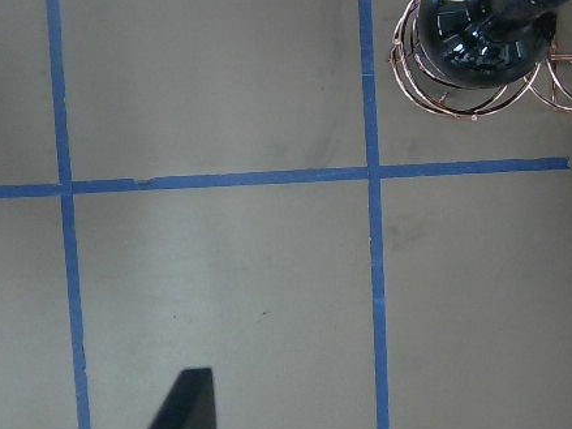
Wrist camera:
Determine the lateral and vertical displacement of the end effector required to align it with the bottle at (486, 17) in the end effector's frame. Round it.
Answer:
Right by 2 in / up by 4 in.
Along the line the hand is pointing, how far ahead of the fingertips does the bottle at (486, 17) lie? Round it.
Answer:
5 in.
